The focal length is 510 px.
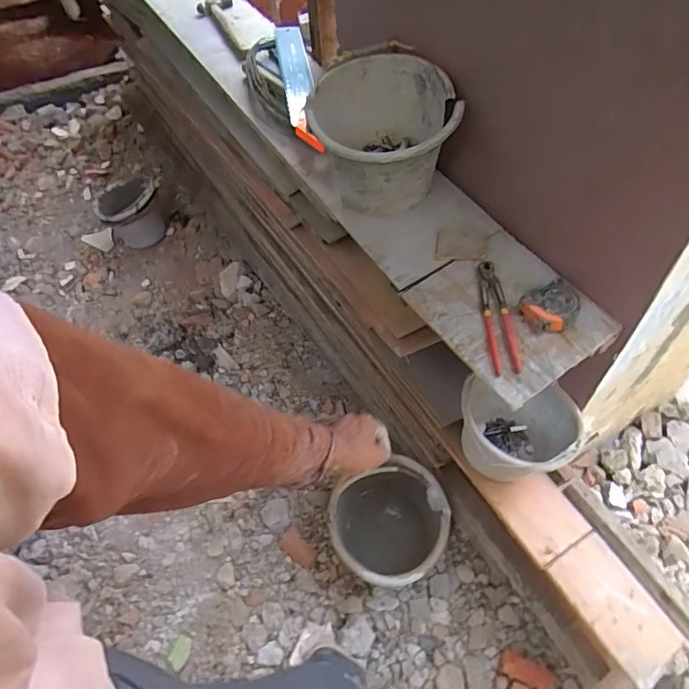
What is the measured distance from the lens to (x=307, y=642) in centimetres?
123.1

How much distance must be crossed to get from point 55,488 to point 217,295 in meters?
1.776

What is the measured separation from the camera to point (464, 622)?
1248 millimetres

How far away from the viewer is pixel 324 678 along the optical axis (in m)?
0.934

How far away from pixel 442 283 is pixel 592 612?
0.693 metres

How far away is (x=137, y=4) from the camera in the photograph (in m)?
2.021

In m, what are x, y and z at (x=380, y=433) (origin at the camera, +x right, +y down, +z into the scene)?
(0.050, 0.122, 0.698)

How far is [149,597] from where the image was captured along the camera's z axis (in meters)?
1.319

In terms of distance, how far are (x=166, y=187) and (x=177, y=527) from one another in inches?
63.33

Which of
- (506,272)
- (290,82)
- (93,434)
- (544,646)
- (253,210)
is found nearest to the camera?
(93,434)

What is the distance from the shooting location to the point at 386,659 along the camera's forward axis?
1206 millimetres

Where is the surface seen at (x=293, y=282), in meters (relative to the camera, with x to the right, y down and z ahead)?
(-0.170, -0.207, 1.680)

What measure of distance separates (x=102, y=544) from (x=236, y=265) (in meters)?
1.069

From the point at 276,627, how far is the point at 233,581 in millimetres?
165

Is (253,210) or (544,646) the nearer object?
(544,646)

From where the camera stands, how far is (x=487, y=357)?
88.3cm

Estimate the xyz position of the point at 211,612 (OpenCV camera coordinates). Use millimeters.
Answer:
(-342, 690, 1302)

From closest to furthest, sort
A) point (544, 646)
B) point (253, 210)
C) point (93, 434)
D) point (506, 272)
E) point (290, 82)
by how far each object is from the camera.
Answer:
point (93, 434), point (506, 272), point (544, 646), point (290, 82), point (253, 210)

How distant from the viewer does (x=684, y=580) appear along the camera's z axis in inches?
50.30

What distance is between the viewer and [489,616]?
1.253 metres

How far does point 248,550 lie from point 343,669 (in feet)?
1.448

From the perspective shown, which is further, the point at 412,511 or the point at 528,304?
the point at 412,511
